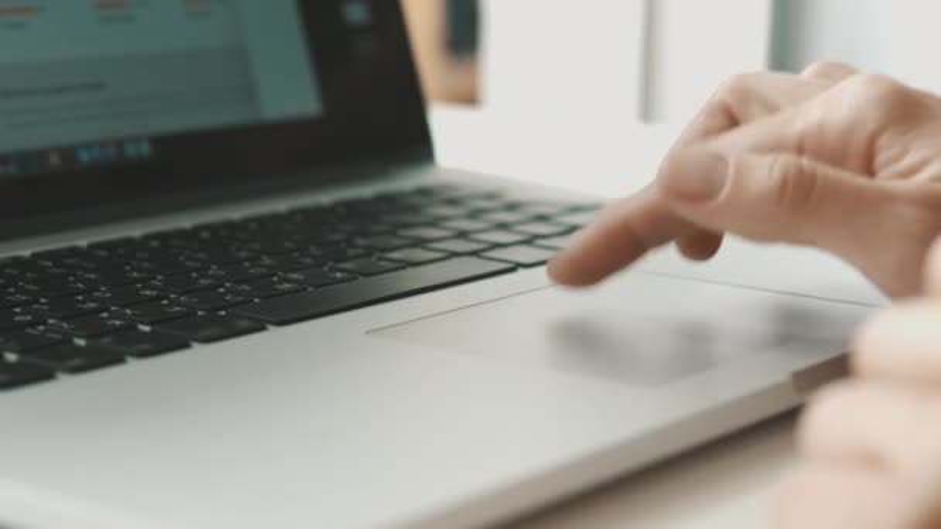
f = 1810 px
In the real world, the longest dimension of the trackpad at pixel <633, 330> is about 130 mm.
